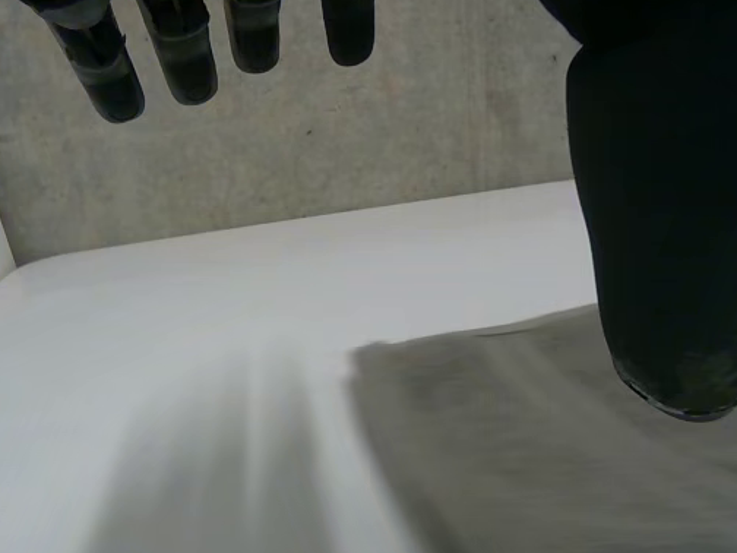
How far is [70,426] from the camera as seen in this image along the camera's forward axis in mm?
307

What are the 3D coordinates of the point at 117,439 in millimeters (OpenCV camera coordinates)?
(-127, 82, 288)

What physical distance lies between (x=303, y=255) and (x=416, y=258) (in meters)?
0.12

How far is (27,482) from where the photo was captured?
26.5cm

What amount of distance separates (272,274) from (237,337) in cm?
13.1

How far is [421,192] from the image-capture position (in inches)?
28.51

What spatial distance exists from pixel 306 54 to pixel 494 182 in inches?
11.03

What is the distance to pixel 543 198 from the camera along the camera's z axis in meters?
0.67

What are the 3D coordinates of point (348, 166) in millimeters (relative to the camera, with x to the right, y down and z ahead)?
(-24, -134, 698)

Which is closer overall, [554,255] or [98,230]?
[554,255]

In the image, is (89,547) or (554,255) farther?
(554,255)

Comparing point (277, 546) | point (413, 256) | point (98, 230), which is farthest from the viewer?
point (98, 230)

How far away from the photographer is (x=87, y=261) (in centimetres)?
63.5

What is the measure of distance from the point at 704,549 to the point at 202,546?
17.7 centimetres

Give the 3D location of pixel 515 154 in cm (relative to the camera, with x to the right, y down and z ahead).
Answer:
(18.7, -15.6, 72.9)

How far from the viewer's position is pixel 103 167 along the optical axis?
65.3 centimetres

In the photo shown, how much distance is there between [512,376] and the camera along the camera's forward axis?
1.006ft

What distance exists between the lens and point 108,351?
1.292 ft

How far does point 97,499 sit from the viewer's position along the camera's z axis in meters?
0.24

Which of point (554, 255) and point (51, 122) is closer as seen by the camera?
point (554, 255)

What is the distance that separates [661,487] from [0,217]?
699 mm

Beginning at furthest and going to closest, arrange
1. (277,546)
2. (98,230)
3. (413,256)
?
(98,230) > (413,256) > (277,546)

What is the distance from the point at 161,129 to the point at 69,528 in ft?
1.68
